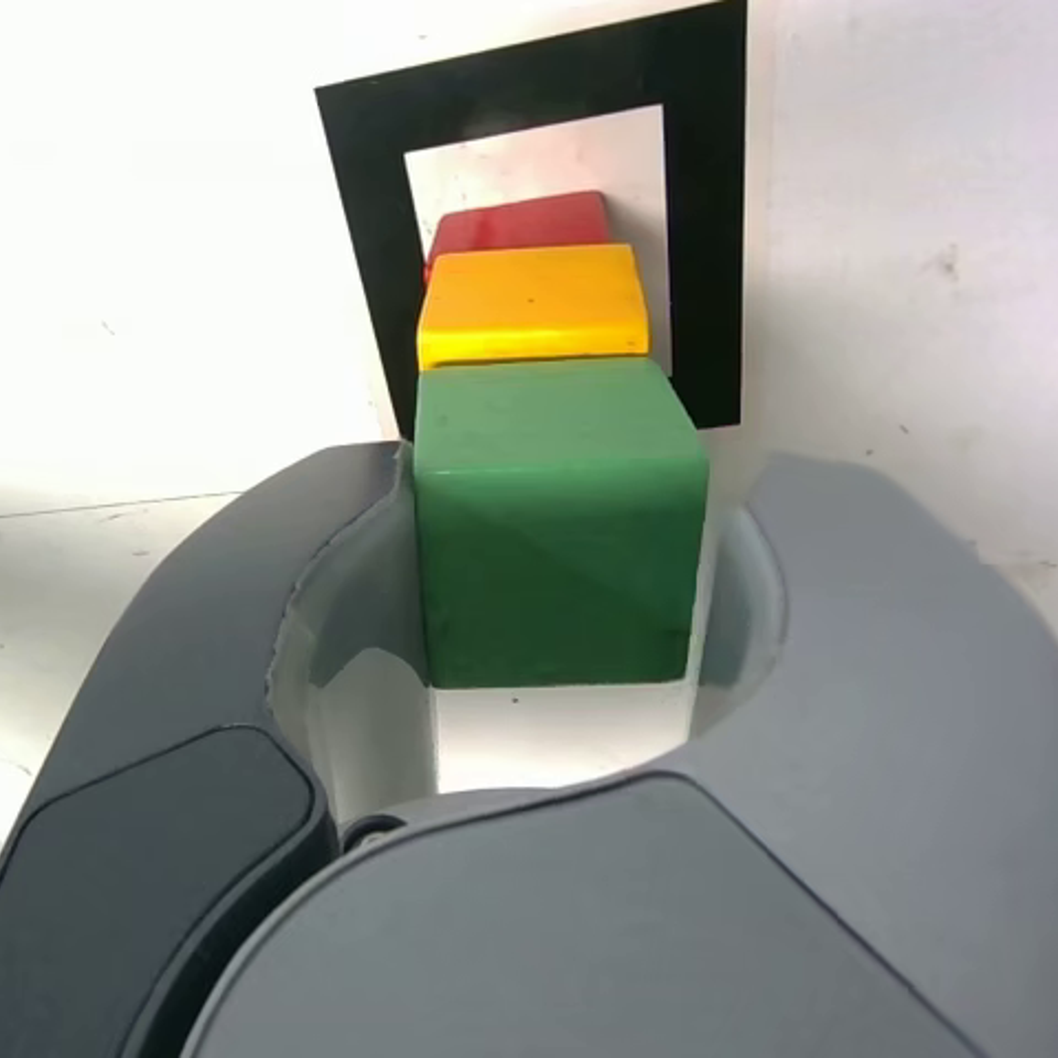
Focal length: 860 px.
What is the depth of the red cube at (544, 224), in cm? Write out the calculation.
True span ≈ 4.1 cm
Edge pixels: (433, 248), (606, 212)
Span in the image = √((606 − 433)² + (248 − 212)²) = 177 px
Distance from the camera = focal length × true span / span in the image = 860 × 4.1 / 177 = 19.9 cm
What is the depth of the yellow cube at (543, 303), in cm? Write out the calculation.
True span ≈ 3.9 cm
Edge pixels: (423, 312), (645, 297)
Span in the image = √((645 − 423)² + (312 − 297)²) = 223 px
Distance from the camera = focal length × true span / span in the image = 860 × 3.9 / 223 = 15.0 cm
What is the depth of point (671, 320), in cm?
22.8
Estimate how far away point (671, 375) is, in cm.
23.7
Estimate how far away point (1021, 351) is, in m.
0.22
